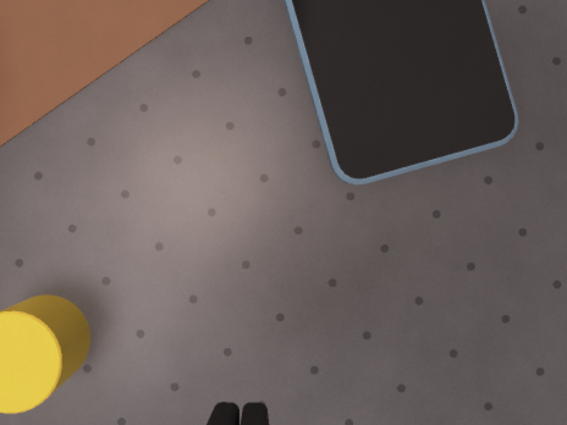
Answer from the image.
Determine whether the gripper is lined up with the spot at pixel (x=517, y=379) to a tolerance of 5 centimetres. Return a boolean.
Answer:
false
Determine whether the gripper is lined up with the cylinder to a tolerance of 4 centimetres. Return a boolean.
Answer:
false
Compute the lateral displacement of the phone from the center of the fingertips.
Answer:
4.9 centimetres to the right
How far must you still advance to be level with the cylinder?
Answer:
2.4 centimetres
How far does the arm still need to advance before the fingertips are even with the phone?
Answer:
4.5 centimetres
